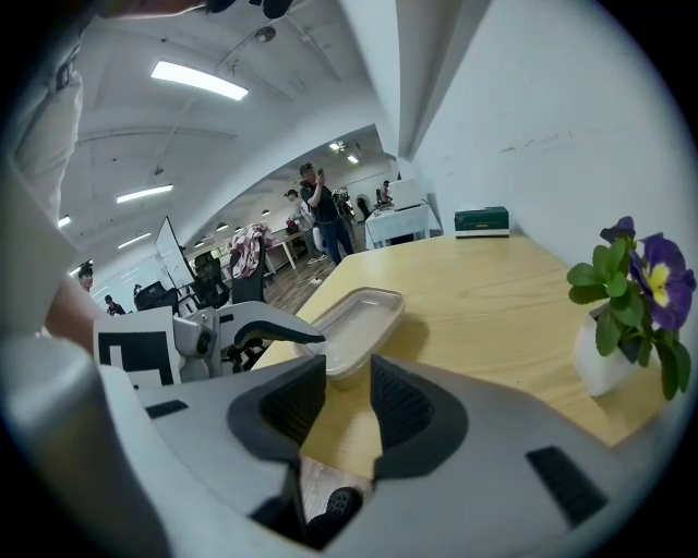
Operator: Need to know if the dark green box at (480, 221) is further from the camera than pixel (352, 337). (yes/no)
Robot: yes
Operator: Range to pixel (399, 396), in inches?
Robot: roughly 2.8 in
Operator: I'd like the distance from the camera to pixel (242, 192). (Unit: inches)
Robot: roughly 125.3 in
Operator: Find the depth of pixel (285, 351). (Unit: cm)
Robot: roughly 27.7 cm
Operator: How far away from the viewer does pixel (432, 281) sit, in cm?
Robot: roughly 31.4 cm
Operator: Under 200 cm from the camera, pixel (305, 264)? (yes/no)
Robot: no
